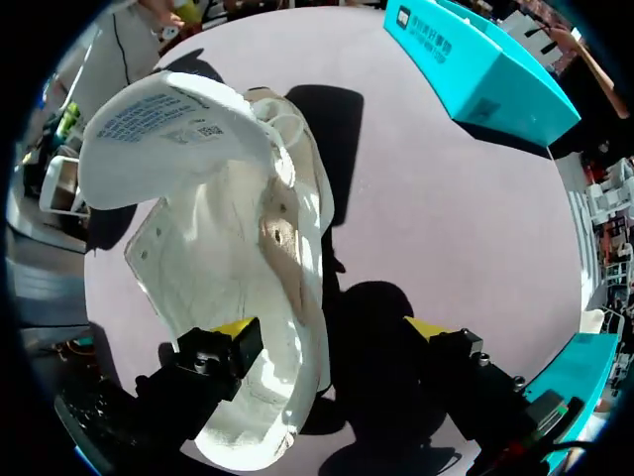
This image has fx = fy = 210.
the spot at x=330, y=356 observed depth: 16.6 centimetres
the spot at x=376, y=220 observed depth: 18.9 centimetres
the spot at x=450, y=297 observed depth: 17.7 centimetres
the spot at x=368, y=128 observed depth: 20.9 centimetres
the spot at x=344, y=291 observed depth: 17.7 centimetres
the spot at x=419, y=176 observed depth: 20.0 centimetres
